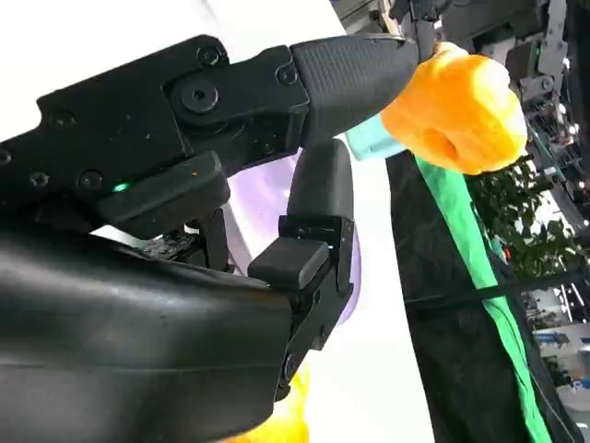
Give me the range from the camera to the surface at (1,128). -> 16.3 cm.
